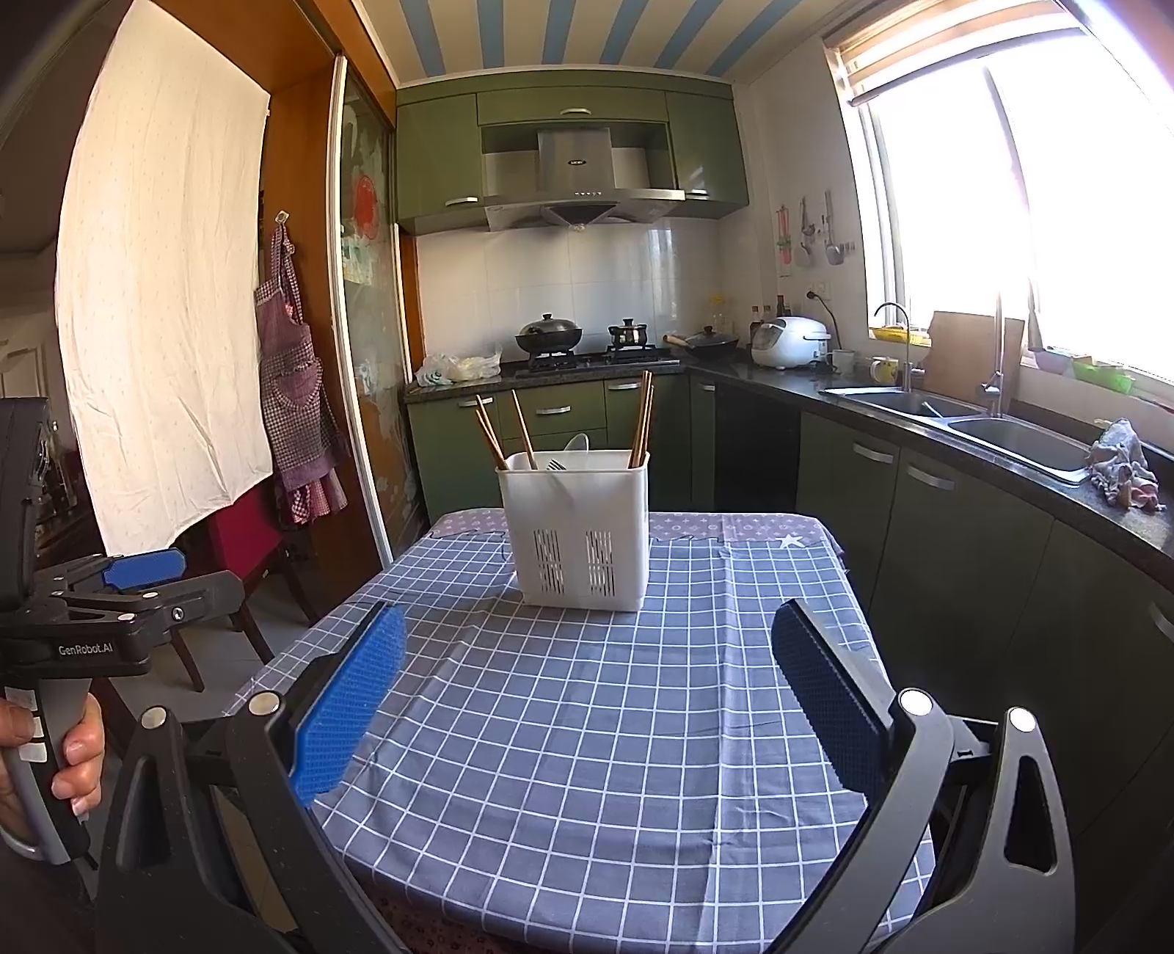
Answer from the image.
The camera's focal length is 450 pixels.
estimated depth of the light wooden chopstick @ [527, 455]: 474 mm.
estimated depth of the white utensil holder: 428 mm.
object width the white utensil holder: 138 mm.
